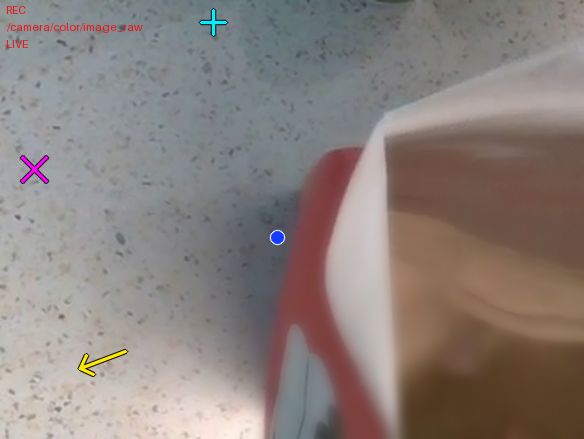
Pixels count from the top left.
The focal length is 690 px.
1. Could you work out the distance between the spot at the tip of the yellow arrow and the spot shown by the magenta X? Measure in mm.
88 millimeters
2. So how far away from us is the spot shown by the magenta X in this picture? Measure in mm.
311 millimeters
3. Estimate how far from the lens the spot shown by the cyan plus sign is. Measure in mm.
324 millimeters
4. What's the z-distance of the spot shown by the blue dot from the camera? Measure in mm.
330 millimeters
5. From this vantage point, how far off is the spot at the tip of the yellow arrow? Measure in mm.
314 millimeters
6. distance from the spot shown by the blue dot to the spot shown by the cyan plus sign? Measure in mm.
102 millimeters
